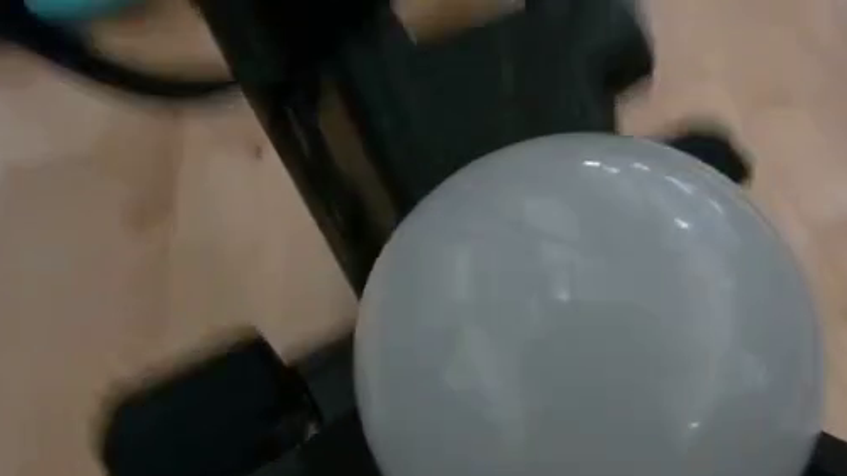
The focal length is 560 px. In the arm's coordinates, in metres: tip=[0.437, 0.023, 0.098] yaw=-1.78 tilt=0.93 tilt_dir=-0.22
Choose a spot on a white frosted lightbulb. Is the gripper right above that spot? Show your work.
White frosted lightbulb: pixel (592, 354)
Going straight down, the gripper lands at: (557, 401)
Offset right in the image ~ -0.001 m
Offset up in the image ~ -0.014 m, ignoring height (the point only appears above the landing spot because of the viewpoint)
Image right, in the arm's axes = (cos(yaw), sin(yaw)) = (cos(-1.78), sin(-1.78)) = (-0.208, -0.978)
Image up, in the arm's axes = (-sin(yaw), cos(yaw)) = (0.978, -0.208)
Move = offset right * image right + offset up * image up = -0.001 * (-0.208, -0.978) + (-0.014) * (0.978, -0.208) = (-0.013, 0.004) m
Goal = tip + move = (0.437, 0.023) + (-0.013, 0.004) = (0.424, 0.027) m
Distance to move = sqrt((-0.013)**2 + 0.004**2) = 0.014 m
Lined up (within 0.02 m)? 0.014 < 0.02, so yes
